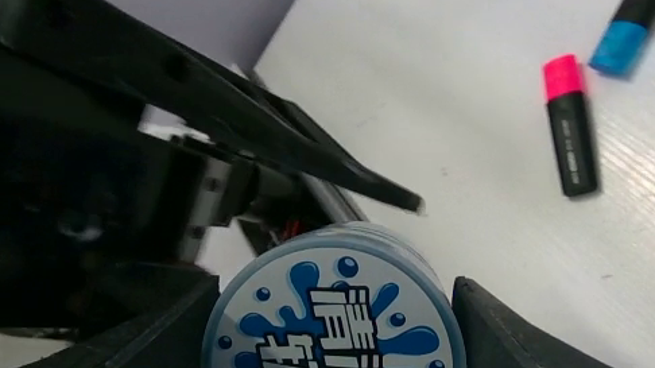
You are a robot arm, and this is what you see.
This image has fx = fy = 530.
[request] I need the width of the pink-capped highlighter. In cm, please. Answer in JSON.
[reply] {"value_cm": 2.5}
